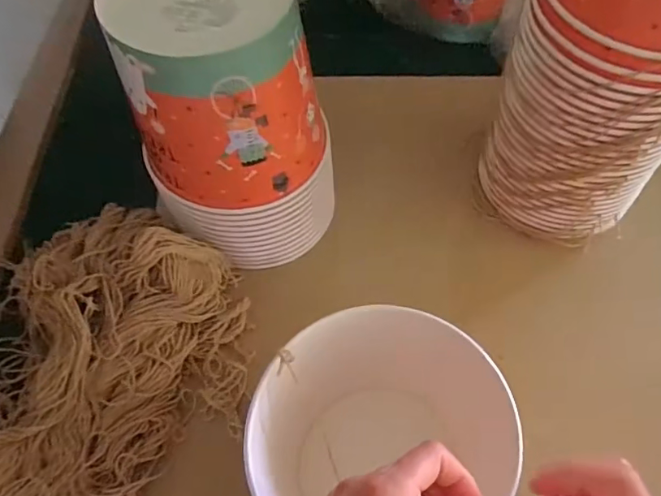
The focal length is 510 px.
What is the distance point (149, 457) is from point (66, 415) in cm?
6.9

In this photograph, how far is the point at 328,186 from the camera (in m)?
0.528

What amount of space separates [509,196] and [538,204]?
3.1cm

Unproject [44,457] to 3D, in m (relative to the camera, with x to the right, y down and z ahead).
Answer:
(-0.215, 0.160, 0.390)

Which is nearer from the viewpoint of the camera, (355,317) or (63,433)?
(355,317)

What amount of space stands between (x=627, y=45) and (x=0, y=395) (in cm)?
55.0

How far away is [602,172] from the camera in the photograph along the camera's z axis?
1.396ft

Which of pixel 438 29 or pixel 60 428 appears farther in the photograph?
pixel 438 29

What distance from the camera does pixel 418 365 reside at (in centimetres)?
36.4

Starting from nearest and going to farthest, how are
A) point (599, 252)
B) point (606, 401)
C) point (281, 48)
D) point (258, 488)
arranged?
point (258, 488), point (281, 48), point (606, 401), point (599, 252)

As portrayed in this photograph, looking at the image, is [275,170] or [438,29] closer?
[275,170]

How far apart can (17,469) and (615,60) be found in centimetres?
52.0

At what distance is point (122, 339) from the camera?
0.432 meters

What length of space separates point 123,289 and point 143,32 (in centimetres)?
20.0

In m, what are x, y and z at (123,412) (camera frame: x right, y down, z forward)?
(-0.165, 0.135, 0.414)

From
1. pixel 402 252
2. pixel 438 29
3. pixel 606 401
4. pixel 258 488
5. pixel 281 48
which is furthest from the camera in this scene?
pixel 438 29

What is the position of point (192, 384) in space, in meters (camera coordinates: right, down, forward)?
(-0.118, 0.121, 0.447)

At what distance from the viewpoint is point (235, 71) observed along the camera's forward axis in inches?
14.29

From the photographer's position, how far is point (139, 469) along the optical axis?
404mm

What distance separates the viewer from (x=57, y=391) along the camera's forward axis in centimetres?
40.8

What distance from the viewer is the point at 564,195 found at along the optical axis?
462mm

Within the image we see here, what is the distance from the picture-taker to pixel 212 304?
0.460m

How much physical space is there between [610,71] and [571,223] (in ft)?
0.532
